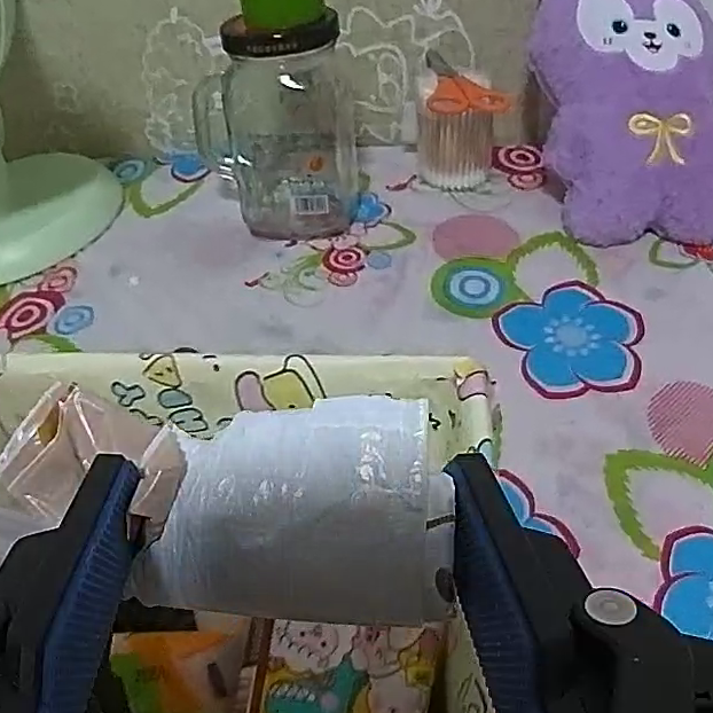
If the two were slid sideways, each keeping its distance from the camera, until they overlapped in the picture, which of the purple plush or the white plastic-bag roll would be on top?
Answer:
The white plastic-bag roll
Suppose a half-photo thumbnail must exclude the purple plush. Which half, right or left, should it show?
Answer:
Left
Suppose the purple plush and the white plastic-bag roll swapped positions. From the camera's view, which side of the purple plush would the white plastic-bag roll sit on, left or right?
Answer:
Right
Would you advise leaving a bigger empty area for the purple plush than for the white plastic-bag roll on a desk?
Answer:
Yes
To make the white plastic-bag roll as far from the camera as the purple plush, which way would the white plastic-bag roll need to move, toward the camera or away from the camera?
Answer:
Away from the camera
Standing equally far from each, which of the white plastic-bag roll or the purple plush would call for the longer focal length to fill the shot?
Answer:
The white plastic-bag roll
